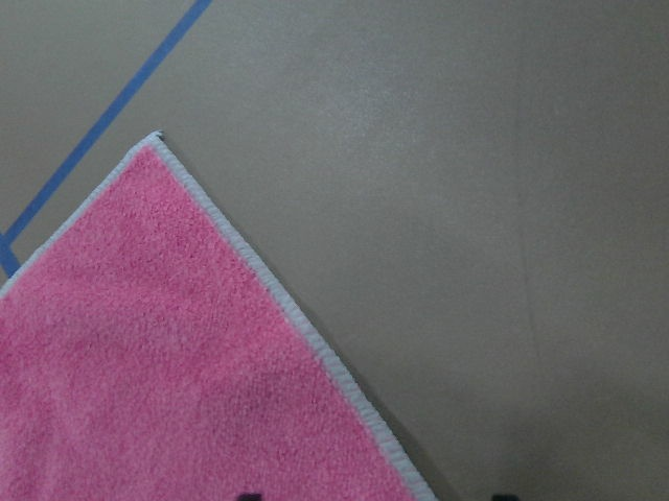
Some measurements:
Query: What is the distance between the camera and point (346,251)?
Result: ~196 millimeters.
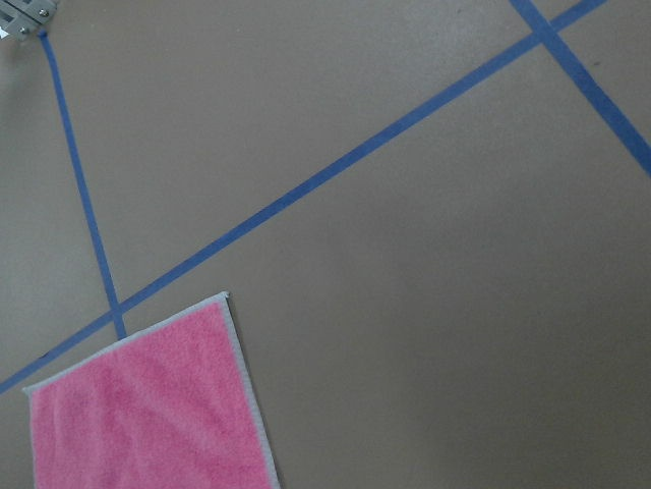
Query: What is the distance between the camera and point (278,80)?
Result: ~381 millimeters.
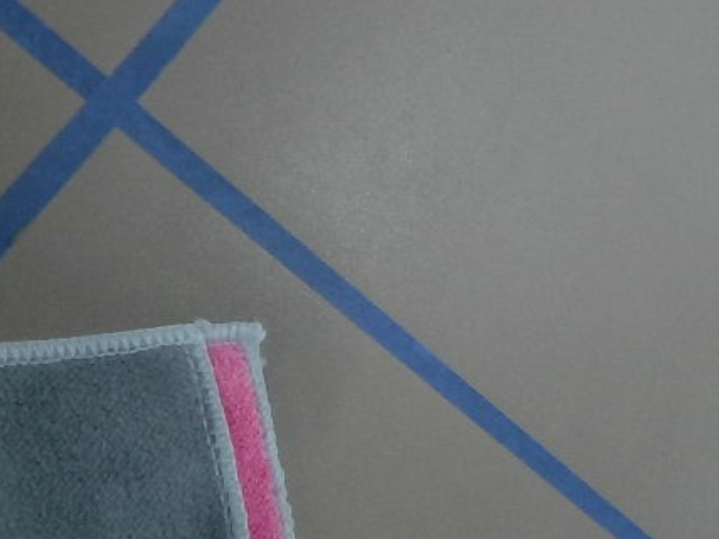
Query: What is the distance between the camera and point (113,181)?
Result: ~225 millimeters.
